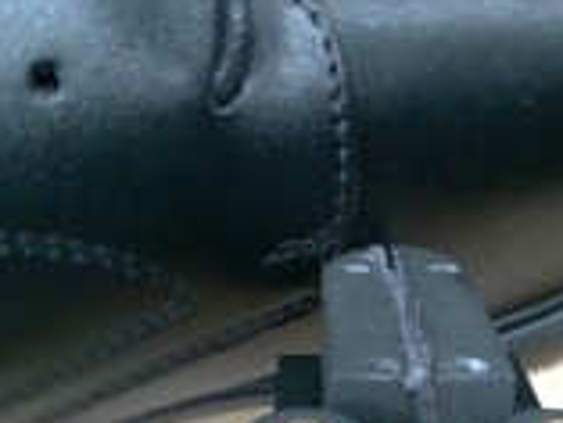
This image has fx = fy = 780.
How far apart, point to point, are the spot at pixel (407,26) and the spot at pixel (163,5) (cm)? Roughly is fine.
About 3 centimetres.
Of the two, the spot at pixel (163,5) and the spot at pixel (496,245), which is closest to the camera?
The spot at pixel (163,5).
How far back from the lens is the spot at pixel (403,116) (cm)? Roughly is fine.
About 10 centimetres.
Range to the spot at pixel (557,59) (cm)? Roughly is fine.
About 10 centimetres.
